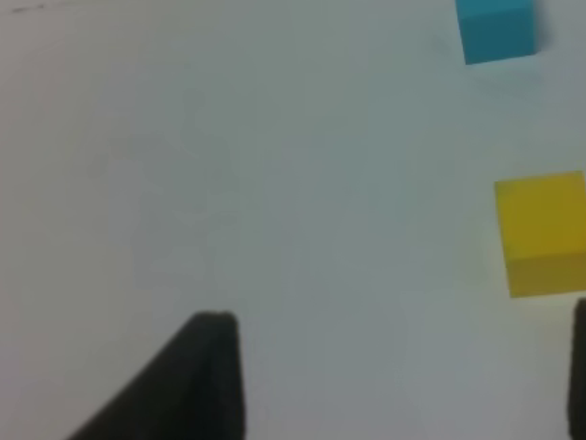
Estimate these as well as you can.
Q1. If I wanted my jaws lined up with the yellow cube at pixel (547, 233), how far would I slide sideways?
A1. Approximately 3.0 in to the right.

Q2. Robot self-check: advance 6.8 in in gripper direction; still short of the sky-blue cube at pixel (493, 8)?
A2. Yes

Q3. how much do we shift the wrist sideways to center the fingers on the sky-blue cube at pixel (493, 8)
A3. Something like 2.5 in to the right.

